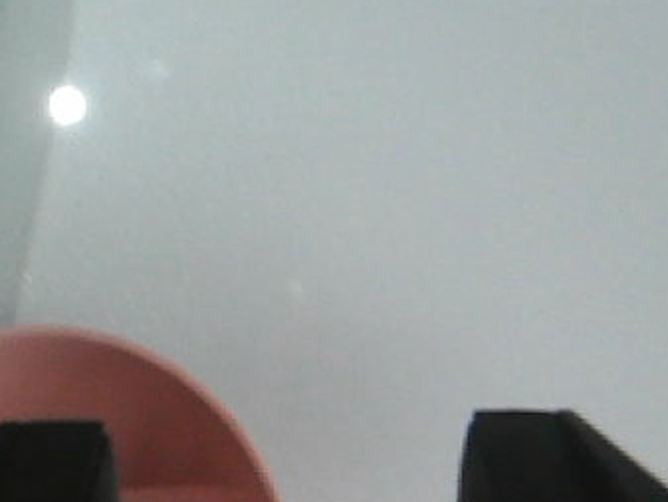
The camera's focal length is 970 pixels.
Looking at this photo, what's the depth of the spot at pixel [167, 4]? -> 0.336 m.
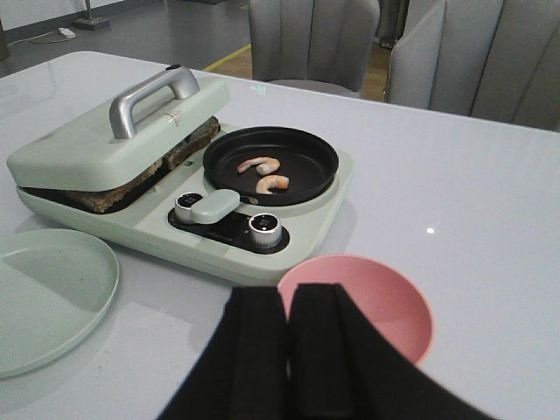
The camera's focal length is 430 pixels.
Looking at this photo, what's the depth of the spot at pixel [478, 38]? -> 1.155 m.
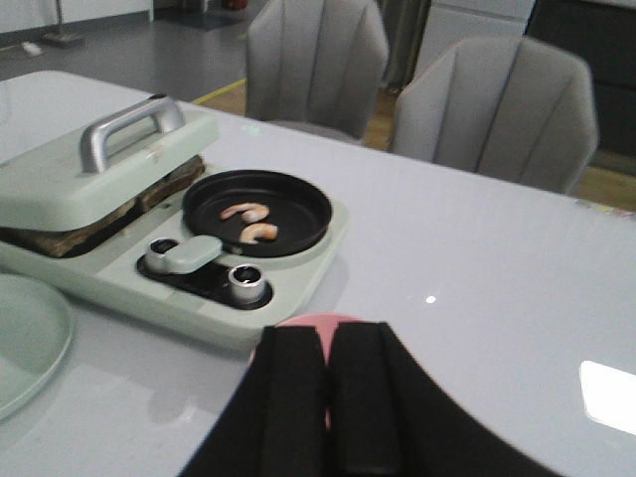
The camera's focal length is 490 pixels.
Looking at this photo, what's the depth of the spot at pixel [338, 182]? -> 0.782 m.
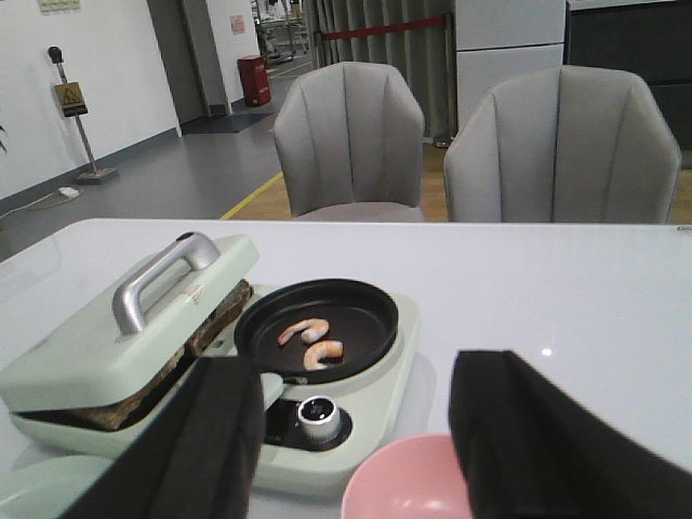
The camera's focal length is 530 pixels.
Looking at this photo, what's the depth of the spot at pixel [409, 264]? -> 0.774 m.
